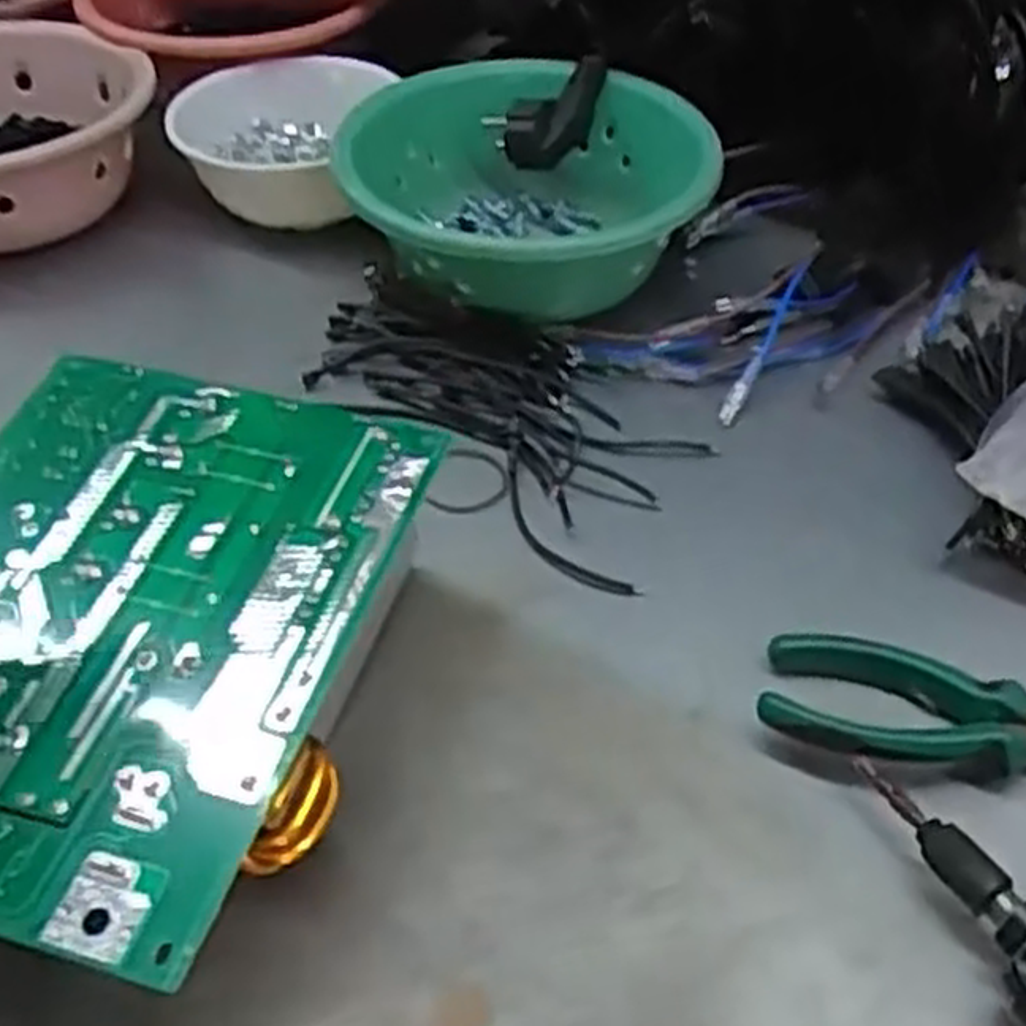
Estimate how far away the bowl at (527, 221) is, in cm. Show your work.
Endpoints: (331, 169), (723, 169)
Real span ~ 19.7 cm
Span in the image = 723 - 331 = 392 px
Focal length ~ 1180 px
Distance = focal length * real span / span in the image = 1180 * 19.7 / 392 = 59.3 cm
